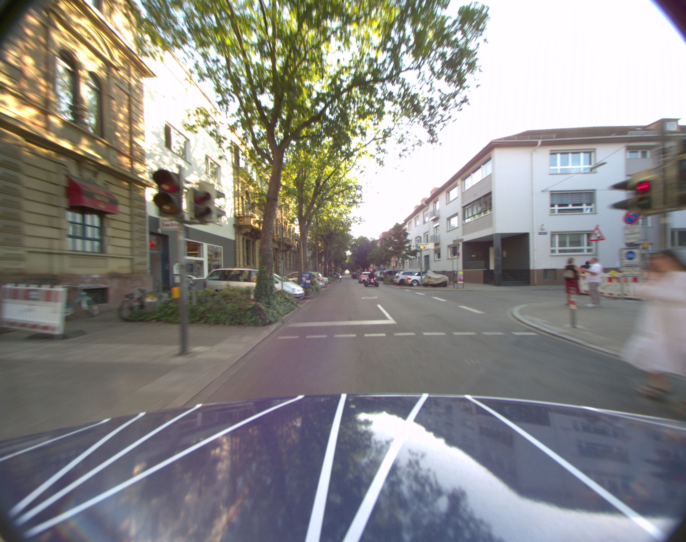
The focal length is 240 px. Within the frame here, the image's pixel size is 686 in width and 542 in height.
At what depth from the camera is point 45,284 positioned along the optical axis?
21.8 feet

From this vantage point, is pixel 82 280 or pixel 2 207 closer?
pixel 2 207

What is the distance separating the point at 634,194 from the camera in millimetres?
4243

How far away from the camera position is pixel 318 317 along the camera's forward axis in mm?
8718

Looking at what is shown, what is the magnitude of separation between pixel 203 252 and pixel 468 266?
72.0ft

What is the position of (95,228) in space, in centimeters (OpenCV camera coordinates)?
(-855, -154, 829)

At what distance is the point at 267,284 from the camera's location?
25.8 feet

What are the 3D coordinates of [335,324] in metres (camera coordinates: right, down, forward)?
(-0.26, 1.58, 7.49)

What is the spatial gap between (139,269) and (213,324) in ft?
19.1

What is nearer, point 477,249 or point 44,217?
point 44,217

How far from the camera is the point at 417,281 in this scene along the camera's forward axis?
843 inches

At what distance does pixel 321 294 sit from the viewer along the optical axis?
17.5 m

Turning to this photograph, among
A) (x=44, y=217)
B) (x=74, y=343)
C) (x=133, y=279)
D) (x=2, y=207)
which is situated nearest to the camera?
(x=74, y=343)

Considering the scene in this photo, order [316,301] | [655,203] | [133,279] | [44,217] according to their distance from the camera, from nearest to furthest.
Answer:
[655,203]
[44,217]
[133,279]
[316,301]

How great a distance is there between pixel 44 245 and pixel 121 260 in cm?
232

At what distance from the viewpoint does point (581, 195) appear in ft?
59.0

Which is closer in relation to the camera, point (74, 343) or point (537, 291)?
point (74, 343)

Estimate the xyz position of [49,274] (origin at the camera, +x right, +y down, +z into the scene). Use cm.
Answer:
(-840, 3, 687)

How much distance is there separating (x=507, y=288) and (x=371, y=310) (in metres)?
13.8

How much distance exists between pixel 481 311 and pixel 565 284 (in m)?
2.77

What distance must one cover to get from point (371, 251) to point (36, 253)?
56559 millimetres

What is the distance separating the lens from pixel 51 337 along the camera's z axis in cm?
496

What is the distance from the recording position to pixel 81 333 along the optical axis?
608cm
